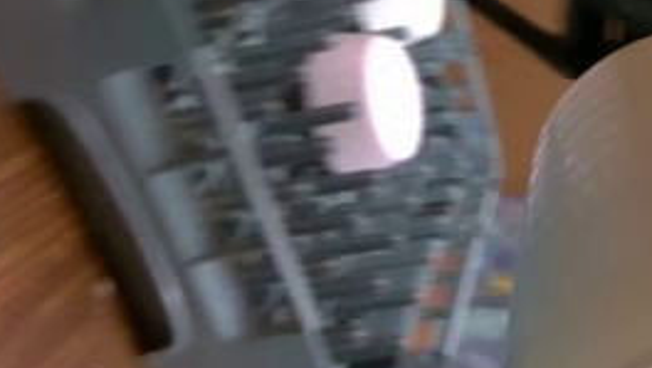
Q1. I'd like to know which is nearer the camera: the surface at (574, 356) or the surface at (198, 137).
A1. The surface at (574, 356)

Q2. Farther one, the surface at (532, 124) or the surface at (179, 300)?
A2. The surface at (532, 124)

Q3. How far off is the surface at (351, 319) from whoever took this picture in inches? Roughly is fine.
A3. 23 inches

